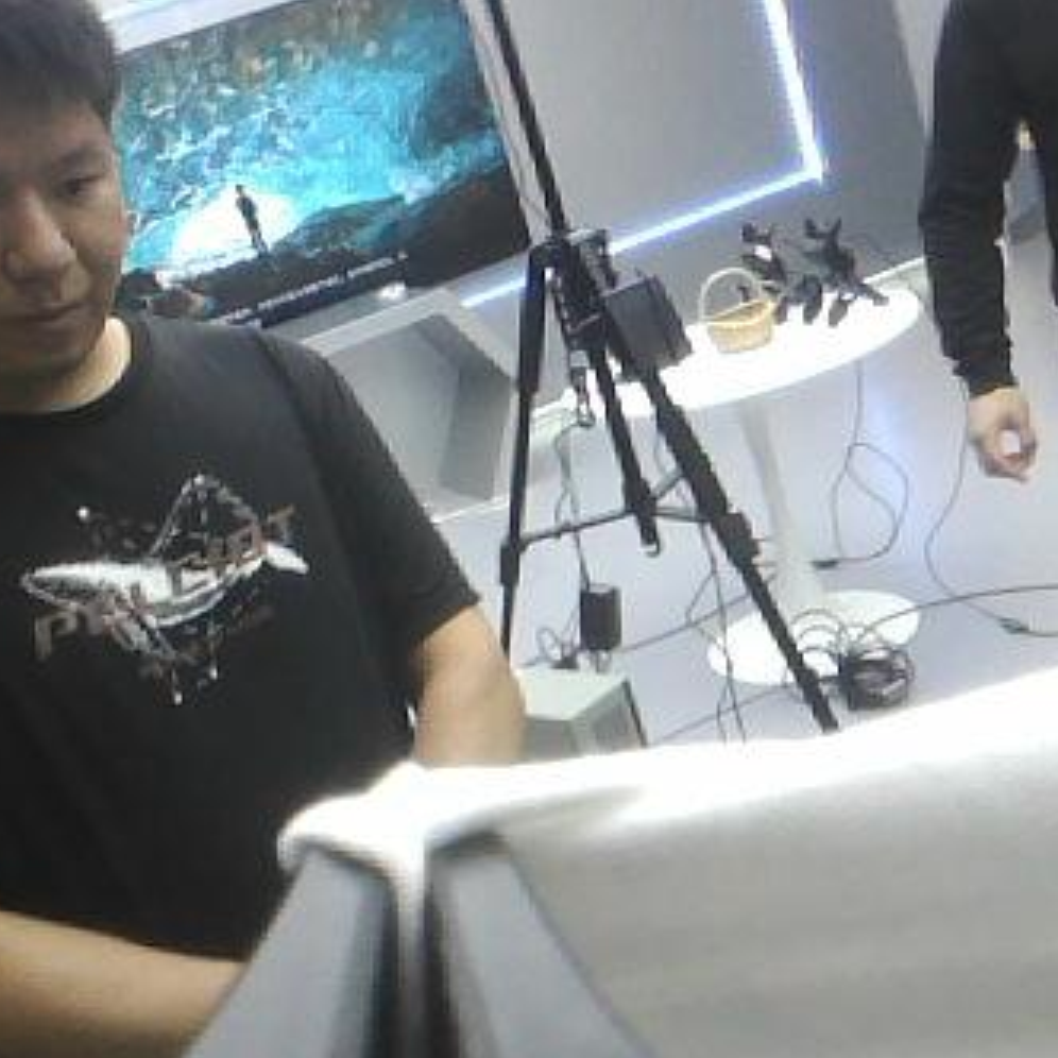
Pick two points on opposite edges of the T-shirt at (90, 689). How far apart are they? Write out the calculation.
Real size ~ 33.5 cm
Edges: (60, 918), (139, 321)
Size in the image = sqrt((139 - 60)**2 + (918 - 321)**2) = 602 px
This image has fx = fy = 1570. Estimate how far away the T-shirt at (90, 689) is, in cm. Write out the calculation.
Depth = focal length * real size / size in the image = 1570 * 33.5 / 602 = 87.4 cm
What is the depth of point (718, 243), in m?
4.280
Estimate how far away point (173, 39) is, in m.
3.787
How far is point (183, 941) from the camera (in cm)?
86.1
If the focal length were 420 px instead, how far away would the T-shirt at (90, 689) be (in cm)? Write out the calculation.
Depth = focal length * real size / size in the image = 420 * 33.5 / 602 = 23.4 cm
